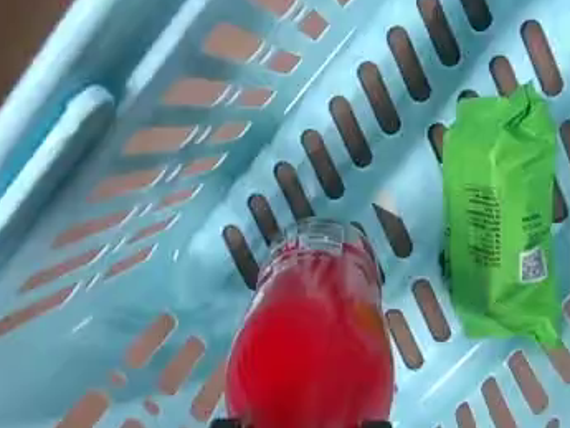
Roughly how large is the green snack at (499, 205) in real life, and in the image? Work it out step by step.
Actual size ≈ 11.1 cm
Edges: (496, 97), (503, 335)
Size in the image = √((503 - 496)² + (335 - 97)²) = 238 px
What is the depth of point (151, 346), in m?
0.298
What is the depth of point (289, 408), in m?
0.145
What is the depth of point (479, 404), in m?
0.316
